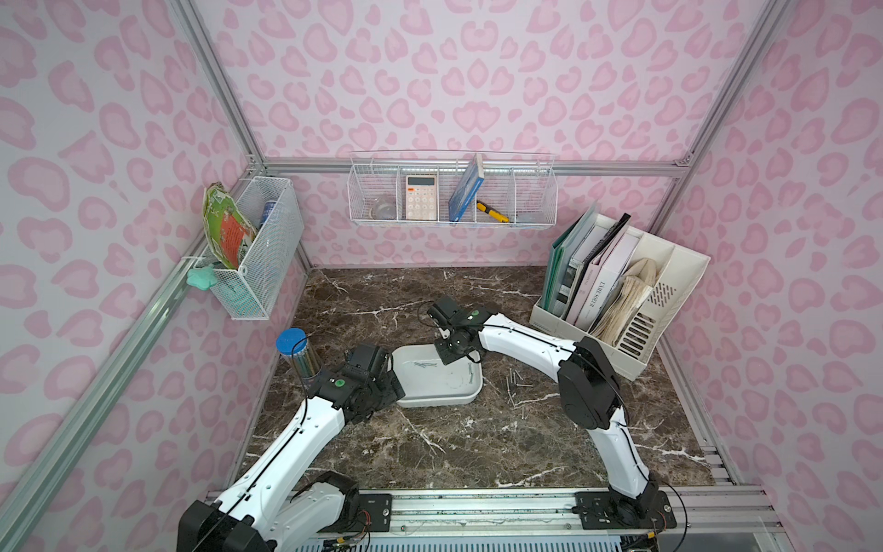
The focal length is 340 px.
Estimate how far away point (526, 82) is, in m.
0.83
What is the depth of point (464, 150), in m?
0.96
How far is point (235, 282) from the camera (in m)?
0.72
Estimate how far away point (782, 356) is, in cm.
73.3
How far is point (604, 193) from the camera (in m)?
1.07
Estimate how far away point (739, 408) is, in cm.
84.1
